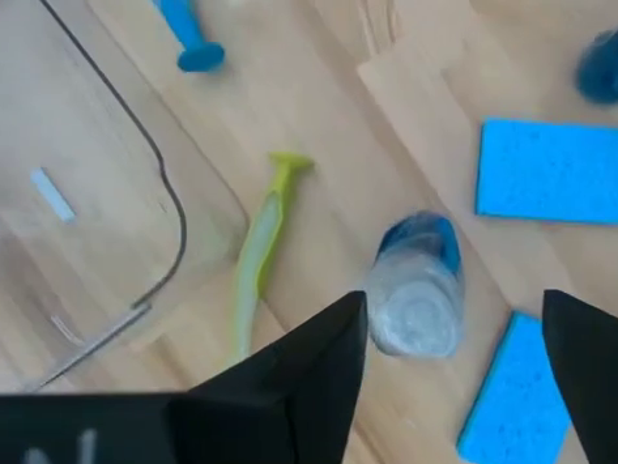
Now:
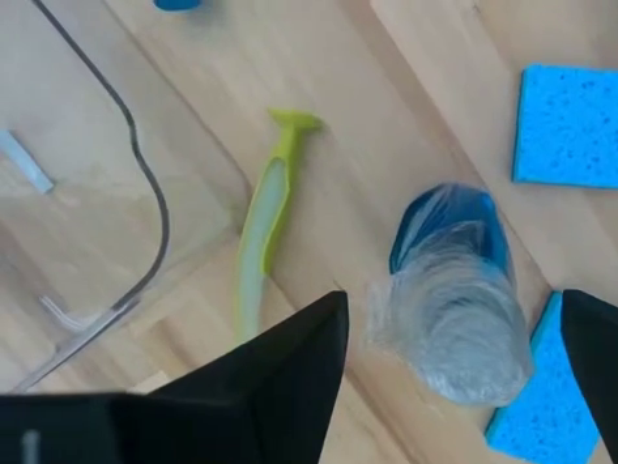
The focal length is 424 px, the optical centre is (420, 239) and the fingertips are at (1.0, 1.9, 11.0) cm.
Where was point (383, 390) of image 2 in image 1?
[362, 404]
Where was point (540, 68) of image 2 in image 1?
[496, 121]
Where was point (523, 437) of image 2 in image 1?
[491, 447]
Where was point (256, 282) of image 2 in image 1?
[250, 304]
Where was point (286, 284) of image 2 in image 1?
[276, 306]
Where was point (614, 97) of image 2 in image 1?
[559, 145]
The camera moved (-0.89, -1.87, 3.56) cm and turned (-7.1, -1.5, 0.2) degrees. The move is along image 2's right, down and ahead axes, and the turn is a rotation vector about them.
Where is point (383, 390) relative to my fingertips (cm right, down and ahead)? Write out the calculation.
In image 1: (362, 404)
Lens distortion: small
With the camera's turn undone = (362, 404) rotated by (7.1, 1.5, -0.2) degrees = (376, 346)
Disparity in y = 346 − 390 = -44 px
Pixels from centre = 346 − 239 = 107 px
Depth = (focal length × move down − pixels from centre × move ahead) / disparity = (424 × (-1.87) − 107 × 3.56) / (-44) = (-792.88 − 380.92) / (-44) = -1173.8 / (-44) = 26.7 cm
Right of the camera = (x − centre x) × depth / focal length = (383 − 420) × 26.7 / 424 = -2.3 cm
Down from the camera = (y − centre y) × depth / focal length = (390 − 239) × 26.7 / 424 = 9.5 cm
Offset = (right, down, depth) − fingertips = (-2.3, 9.5, 26.7) − (1.0, 1.9, 11.0) = (-3.3, 7.6, 15.7) cm
Between the fingers? no
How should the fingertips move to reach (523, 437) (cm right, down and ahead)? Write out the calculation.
In image 1: (491, 447)
Lens distortion: small
With the camera's turn undone = (491, 447) rotated by (7.1, 1.5, -0.2) degrees = (499, 386)
Disparity in y = 386 − 437 = -51 px
Pixels from centre = 386 − 239 = 147 px
Depth = (focal length × move down − pixels from centre × move ahead) / disparity = (424 × (-1.87) − 147 × 3.56) / (-51) = (-792.88 − 523.32) / (-51) = -1316.2 / (-51) = 25.8 cm
Right of the camera = (x − centre x) × depth / focal length = (523 − 420) × 25.8 / 424 = 6.3 cm
Down from the camera = (y − centre y) × depth / focal length = (437 − 239) × 25.8 / 424 = 12.0 cm
Offset = (right, down, depth) − fingertips = (6.3, 12.0, 25.8) − (1.0, 1.9, 11.0) = (5.3, 10.1, 14.8) cm
Between the fingers? no
